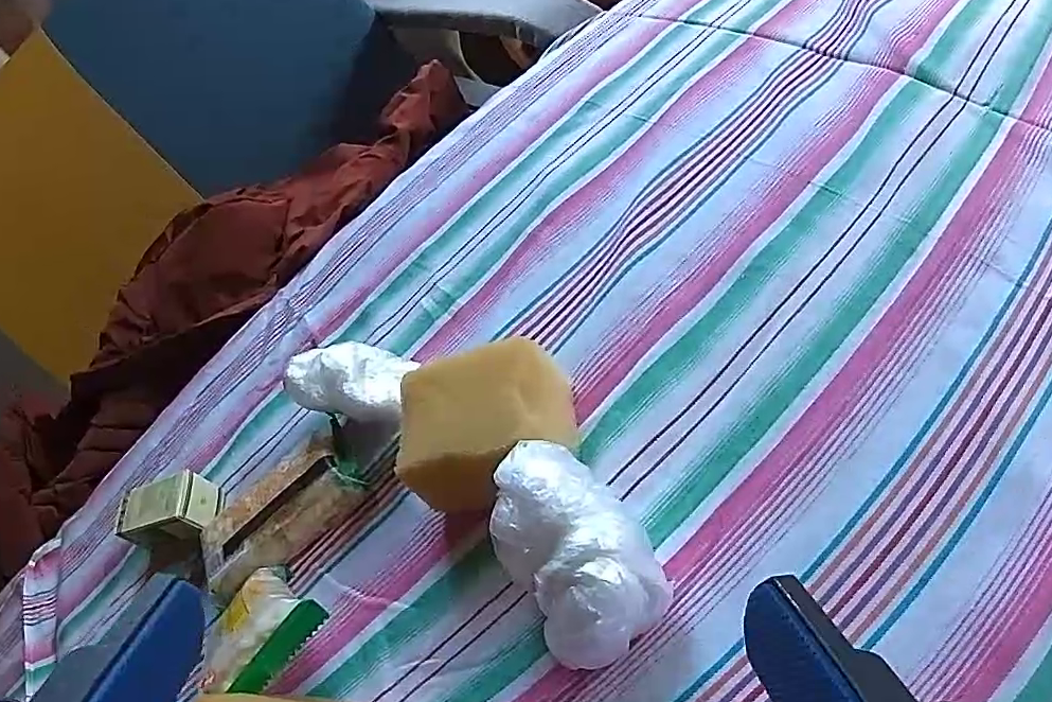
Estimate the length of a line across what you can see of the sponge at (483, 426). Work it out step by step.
Actual size ≈ 7.2 cm
Endpoints: (398, 455), (572, 398)
Size in the image = sqrt((572 - 398)^2 + (455 - 398)^2) = 183 px
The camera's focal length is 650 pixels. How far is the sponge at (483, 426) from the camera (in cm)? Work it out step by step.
Depth = focal length * actual size / size in the image = 650 * 7.2 / 183 = 25.6 cm
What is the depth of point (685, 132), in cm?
31.8
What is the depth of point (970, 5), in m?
0.247
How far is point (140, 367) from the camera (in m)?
0.536
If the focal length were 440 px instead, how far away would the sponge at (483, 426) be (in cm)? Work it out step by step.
Depth = focal length * actual size / size in the image = 440 * 7.2 / 183 = 17.3 cm
